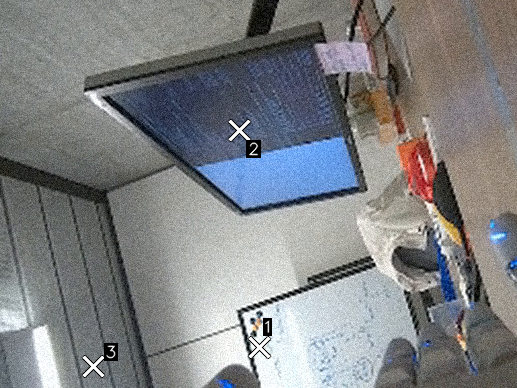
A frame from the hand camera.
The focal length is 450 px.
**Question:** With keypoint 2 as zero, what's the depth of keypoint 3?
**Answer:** 127 centimetres

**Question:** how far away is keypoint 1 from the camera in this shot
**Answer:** 206 centimetres

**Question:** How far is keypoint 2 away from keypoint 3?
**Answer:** 168 centimetres

